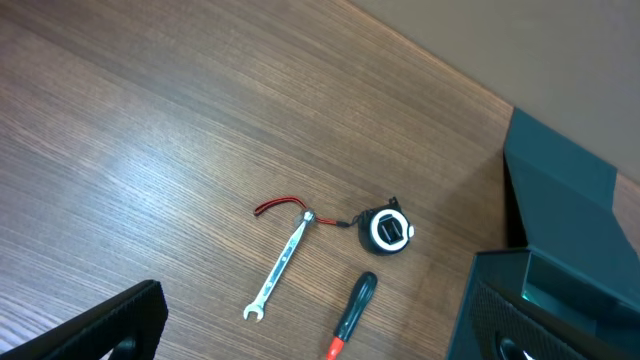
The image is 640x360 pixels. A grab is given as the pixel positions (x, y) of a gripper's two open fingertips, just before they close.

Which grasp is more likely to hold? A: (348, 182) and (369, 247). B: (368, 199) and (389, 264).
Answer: B

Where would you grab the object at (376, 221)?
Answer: [[369, 200], [388, 263]]

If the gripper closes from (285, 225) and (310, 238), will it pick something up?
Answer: Yes

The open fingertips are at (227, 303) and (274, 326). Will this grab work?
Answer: No

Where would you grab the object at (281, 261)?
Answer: [[280, 224], [313, 239]]

